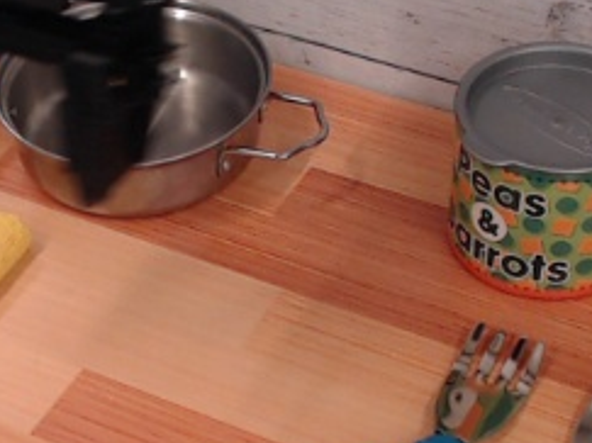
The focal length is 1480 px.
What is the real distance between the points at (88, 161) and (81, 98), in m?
0.02
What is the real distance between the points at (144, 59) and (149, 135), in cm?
4.0
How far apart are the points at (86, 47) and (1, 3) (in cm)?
3.7
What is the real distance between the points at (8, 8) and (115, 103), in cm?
4.2
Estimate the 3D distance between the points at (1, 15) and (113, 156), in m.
0.05
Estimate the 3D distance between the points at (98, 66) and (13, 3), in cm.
4.1
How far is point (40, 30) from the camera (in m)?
0.38
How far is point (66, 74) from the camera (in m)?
0.37
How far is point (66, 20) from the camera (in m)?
0.38
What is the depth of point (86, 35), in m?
0.37
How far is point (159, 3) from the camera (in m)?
0.36
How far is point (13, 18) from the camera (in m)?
0.38
